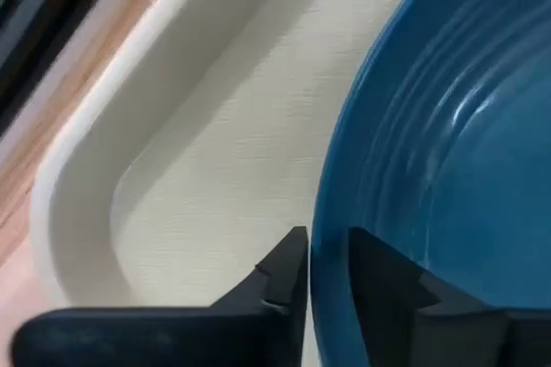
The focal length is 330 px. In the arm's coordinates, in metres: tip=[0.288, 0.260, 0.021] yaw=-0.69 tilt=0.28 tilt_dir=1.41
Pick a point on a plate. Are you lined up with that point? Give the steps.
Plate: pixel (487, 174)
Spot straight below the gripper: (336, 242)
Offset right in the image ≈ 0.058 m
Offset up in the image ≈ 0.021 m
Image right, in the arm's axes = (cos(yaw), sin(yaw)) = (cos(-0.69), sin(-0.69)) = (0.771, -0.637)
Image up, in the arm's axes = (-sin(yaw), cos(yaw)) = (0.637, 0.771)
Move = offset right × image right + offset up × image up = 0.058 × (0.771, -0.637) + 0.021 × (0.637, 0.771) = (0.058, -0.021) m
New position = tip + move = (0.288, 0.260) + (0.058, -0.021) = (0.346, 0.239) m
Distance to move = √(0.058² + (-0.021)²) = 0.062 m
Lined up (within 0.02 m)? 0.062 ≥ 0.02, so no
